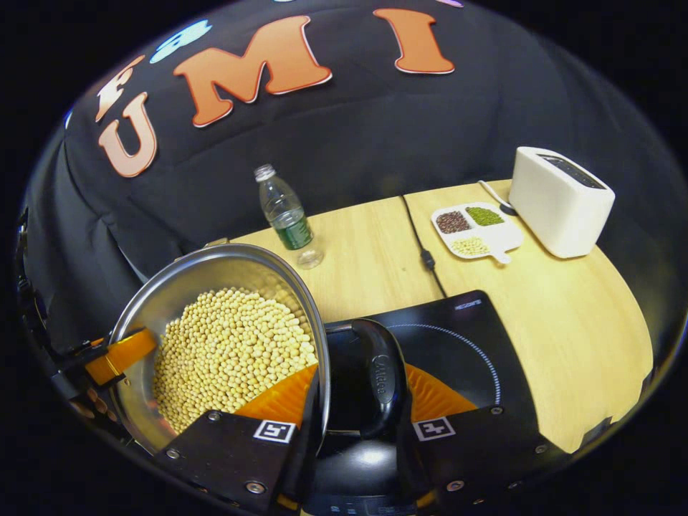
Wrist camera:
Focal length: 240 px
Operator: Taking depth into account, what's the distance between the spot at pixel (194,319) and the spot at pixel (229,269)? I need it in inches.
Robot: Around 3.1 in
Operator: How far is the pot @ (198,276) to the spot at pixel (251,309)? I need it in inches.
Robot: Around 2.7 in
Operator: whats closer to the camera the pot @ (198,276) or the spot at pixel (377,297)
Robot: The pot @ (198,276)
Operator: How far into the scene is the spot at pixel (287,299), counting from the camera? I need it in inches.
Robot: Around 7.3 in
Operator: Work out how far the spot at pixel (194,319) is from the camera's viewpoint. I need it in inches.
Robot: Around 7.6 in
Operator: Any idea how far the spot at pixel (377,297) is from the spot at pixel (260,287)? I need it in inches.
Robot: Around 6.3 in
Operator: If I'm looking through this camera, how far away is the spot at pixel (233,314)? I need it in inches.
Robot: Around 7.7 in
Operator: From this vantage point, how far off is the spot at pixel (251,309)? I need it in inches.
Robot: Around 7.8 in
